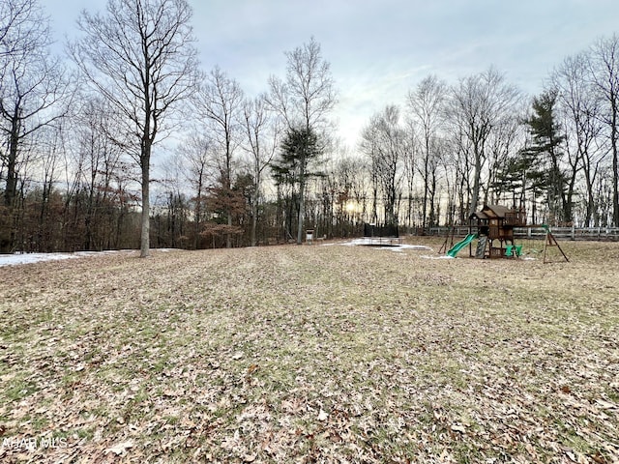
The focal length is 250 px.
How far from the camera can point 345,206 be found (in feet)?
108

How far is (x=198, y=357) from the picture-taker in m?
3.31

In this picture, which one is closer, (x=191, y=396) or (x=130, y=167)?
(x=191, y=396)

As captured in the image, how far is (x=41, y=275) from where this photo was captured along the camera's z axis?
7.28 metres

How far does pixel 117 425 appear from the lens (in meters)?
2.20

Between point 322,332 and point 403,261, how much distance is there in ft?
26.7

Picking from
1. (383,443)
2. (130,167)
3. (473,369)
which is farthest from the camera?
(130,167)

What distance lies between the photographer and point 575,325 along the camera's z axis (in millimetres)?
4242

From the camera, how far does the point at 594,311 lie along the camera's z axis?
15.7 ft

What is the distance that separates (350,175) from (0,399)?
3314cm

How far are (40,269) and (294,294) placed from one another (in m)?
8.93

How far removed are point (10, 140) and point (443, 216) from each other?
40243 mm

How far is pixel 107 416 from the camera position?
90.7 inches

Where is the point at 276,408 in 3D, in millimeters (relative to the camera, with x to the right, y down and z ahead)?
(-326, 1722, 2443)

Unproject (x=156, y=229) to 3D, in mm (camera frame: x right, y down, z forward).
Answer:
(-18135, -286, 29625)

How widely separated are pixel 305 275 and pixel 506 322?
5137 millimetres

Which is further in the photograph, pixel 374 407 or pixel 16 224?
pixel 16 224

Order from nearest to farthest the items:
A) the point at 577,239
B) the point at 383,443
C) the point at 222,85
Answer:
the point at 383,443, the point at 577,239, the point at 222,85

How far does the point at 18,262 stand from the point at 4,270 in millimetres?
2065

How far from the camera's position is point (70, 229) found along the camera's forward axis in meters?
19.7

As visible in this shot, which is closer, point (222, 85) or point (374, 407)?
point (374, 407)

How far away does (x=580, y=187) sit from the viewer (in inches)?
1003

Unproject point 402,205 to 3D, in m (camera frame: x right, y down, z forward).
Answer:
(12.46, -3.55, 33.44)
